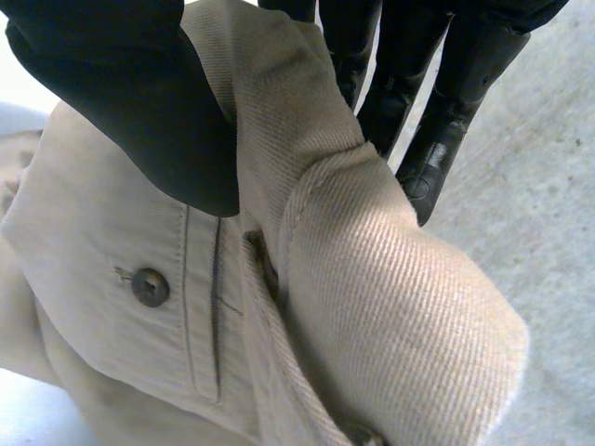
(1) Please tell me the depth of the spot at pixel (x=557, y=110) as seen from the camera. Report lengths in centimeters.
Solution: 57.2 cm
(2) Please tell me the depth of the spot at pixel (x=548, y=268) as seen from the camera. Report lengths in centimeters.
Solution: 56.6 cm
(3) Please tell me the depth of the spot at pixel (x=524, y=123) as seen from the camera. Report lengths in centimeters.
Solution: 59.5 cm
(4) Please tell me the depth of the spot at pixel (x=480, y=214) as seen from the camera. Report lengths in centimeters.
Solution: 62.2 cm
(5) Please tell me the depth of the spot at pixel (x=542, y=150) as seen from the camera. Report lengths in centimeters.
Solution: 58.0 cm
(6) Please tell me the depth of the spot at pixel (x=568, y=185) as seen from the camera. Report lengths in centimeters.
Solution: 56.0 cm
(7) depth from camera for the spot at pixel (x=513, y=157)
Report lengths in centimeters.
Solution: 60.0 cm
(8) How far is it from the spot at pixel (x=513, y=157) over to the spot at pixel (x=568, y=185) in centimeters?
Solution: 8.9 cm
